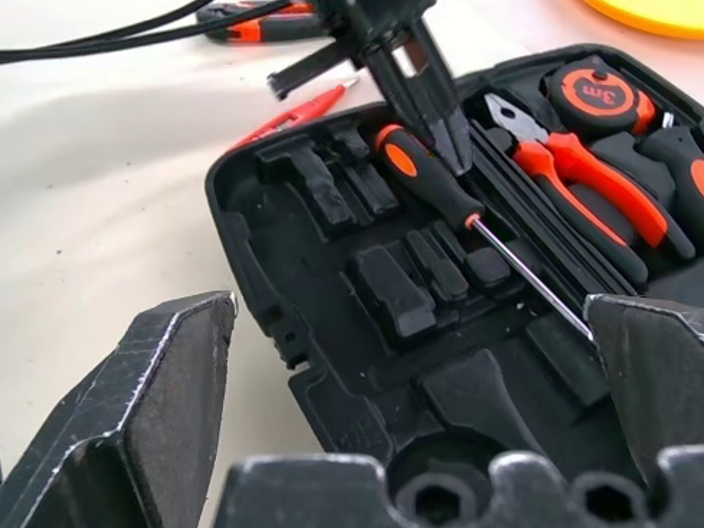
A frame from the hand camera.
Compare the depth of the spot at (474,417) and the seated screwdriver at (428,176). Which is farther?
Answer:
The seated screwdriver at (428,176)
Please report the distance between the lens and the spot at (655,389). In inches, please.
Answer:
Roughly 3.1 inches
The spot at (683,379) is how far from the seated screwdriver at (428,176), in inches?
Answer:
Roughly 9.4 inches
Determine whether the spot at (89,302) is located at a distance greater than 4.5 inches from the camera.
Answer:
Yes
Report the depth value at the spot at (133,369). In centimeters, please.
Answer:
Roughly 6.7 centimeters
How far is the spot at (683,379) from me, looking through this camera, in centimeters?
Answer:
Roughly 7.0 centimeters
